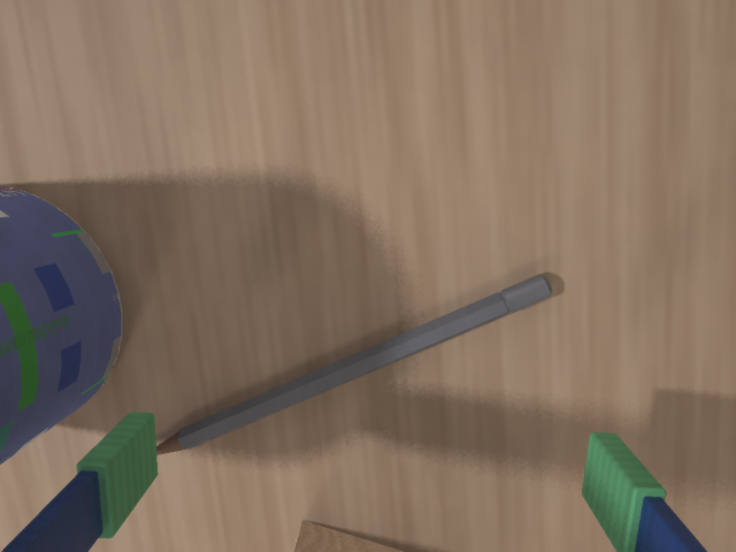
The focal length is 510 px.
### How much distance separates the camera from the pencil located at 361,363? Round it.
6 in

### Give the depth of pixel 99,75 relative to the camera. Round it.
6 in

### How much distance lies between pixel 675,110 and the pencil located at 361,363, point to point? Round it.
4 in

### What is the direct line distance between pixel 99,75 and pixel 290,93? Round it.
2 in

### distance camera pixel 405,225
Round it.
6 in

